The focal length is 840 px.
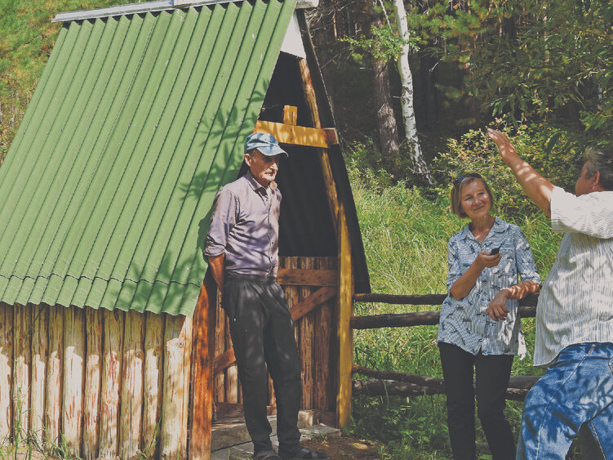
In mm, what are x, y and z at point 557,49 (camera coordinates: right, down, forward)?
(1540, -1109, 5189)

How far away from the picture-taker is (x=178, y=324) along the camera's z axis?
593 centimetres

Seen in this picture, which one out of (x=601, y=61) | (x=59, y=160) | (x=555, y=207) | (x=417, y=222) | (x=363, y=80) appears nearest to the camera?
(x=555, y=207)

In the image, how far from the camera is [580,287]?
4322 mm

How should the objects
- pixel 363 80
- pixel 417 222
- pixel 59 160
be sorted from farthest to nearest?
pixel 363 80 > pixel 417 222 > pixel 59 160

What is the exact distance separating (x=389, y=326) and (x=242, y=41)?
2.73 m

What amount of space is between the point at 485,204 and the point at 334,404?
2.78 meters

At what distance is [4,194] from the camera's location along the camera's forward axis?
282 inches

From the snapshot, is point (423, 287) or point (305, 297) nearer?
point (305, 297)

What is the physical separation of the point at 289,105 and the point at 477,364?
8.98 ft

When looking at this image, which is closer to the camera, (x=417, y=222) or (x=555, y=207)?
(x=555, y=207)

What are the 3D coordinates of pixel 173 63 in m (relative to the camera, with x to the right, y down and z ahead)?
(-1.10, -1.38, 6.96)

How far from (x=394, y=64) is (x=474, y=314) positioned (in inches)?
633

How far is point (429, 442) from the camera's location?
22.7 feet

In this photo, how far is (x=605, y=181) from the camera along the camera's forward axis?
174 inches

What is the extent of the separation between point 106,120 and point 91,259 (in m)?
1.34

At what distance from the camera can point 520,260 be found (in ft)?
17.6

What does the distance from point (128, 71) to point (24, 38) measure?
24.9 feet

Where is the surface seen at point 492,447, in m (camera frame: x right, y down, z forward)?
(1.19, 1.39, 5.39)

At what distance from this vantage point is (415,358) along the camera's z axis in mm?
8819

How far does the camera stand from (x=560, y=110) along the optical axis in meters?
18.6

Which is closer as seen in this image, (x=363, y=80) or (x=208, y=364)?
(x=208, y=364)

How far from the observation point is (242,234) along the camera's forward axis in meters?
5.87
